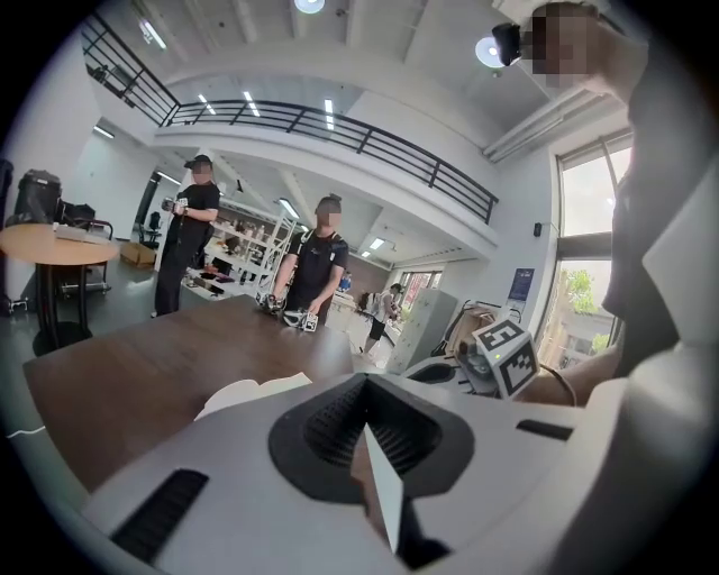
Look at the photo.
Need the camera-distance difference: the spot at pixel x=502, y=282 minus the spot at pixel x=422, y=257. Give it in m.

-2.72 m

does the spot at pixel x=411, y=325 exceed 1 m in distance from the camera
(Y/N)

Y

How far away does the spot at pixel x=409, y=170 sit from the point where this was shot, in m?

2.44 m

